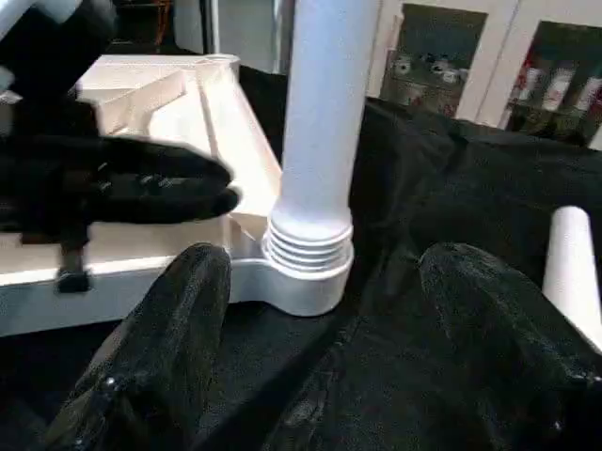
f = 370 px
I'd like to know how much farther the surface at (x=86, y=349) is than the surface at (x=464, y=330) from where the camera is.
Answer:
around 5.0 inches
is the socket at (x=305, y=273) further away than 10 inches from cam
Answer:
no
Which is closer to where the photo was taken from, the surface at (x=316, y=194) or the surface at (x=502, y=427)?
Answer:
the surface at (x=502, y=427)
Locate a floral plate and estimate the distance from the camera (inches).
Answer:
not in this picture
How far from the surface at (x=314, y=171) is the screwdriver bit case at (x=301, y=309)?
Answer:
not in this picture
